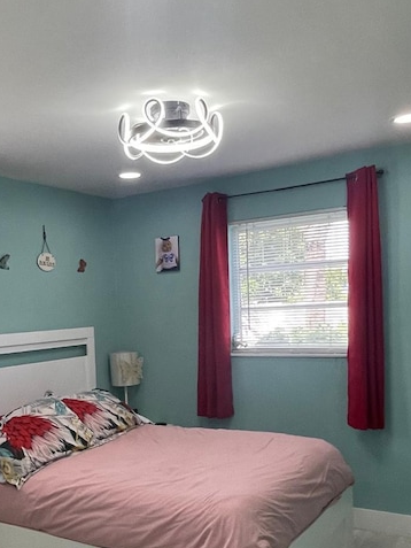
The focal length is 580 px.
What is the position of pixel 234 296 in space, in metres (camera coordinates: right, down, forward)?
(0.21, 0.18, 4.37)

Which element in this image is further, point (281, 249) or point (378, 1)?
point (281, 249)

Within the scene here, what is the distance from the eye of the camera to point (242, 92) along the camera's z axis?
2.69 metres

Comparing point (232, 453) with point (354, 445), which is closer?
point (232, 453)

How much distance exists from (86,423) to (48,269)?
1.29 m

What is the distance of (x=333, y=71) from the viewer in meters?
2.54

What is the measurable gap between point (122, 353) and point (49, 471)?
1.79 metres

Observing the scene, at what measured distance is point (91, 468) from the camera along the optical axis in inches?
110

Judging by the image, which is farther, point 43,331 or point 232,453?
point 43,331

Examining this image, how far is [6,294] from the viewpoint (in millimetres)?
3803

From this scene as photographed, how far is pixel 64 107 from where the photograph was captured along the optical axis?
2.70 metres

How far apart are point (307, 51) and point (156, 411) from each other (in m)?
3.11

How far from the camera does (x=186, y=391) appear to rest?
4.50 m

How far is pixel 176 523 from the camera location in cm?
223

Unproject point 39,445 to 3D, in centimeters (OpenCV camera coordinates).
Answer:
(-89, 91, 294)

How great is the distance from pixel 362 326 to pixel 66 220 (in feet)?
7.46

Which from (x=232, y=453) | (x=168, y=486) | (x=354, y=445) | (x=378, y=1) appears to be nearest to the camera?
(x=378, y=1)

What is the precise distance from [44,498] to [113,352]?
7.22 feet

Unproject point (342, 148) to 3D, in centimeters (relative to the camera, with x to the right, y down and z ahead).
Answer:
(84, -75, 383)

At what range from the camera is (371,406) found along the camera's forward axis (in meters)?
3.65

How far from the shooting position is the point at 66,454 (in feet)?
9.94

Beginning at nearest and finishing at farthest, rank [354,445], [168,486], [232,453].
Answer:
[168,486] < [232,453] < [354,445]

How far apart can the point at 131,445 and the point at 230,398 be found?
3.51ft
